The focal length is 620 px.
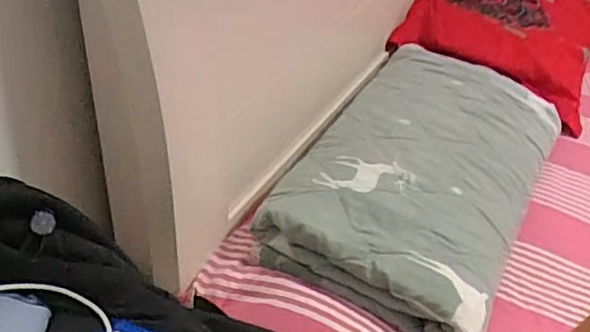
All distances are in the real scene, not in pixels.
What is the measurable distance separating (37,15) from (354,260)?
0.41m

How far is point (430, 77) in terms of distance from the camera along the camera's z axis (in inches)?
42.55

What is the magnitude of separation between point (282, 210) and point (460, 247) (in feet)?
0.73

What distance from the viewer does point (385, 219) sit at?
753 mm

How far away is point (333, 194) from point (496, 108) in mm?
411

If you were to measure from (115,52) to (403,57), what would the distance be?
66.1 cm

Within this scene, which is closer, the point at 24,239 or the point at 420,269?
the point at 24,239

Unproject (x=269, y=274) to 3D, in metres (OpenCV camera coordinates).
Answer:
(-0.030, 0.128, 0.735)

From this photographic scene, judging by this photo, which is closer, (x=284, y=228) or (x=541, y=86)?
(x=284, y=228)

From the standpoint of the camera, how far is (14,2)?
620mm

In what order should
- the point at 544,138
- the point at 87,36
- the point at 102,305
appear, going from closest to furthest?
the point at 102,305 → the point at 87,36 → the point at 544,138

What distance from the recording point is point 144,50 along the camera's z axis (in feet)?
1.84

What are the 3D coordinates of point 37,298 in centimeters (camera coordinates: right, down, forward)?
(-16.7, 8.6, 41.2)

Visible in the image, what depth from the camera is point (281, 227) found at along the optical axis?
0.73 metres

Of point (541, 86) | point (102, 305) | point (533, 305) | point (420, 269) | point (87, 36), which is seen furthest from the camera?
point (541, 86)

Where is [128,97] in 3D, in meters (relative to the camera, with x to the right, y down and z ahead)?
(-0.162, -0.067, 0.620)

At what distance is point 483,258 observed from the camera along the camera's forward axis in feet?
2.48

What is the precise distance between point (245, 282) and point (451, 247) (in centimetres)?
25.2

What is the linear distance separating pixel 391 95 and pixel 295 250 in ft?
1.29

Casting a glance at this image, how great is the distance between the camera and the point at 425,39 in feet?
4.05

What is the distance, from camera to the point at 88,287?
0.42 metres

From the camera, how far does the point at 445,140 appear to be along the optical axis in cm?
90.5
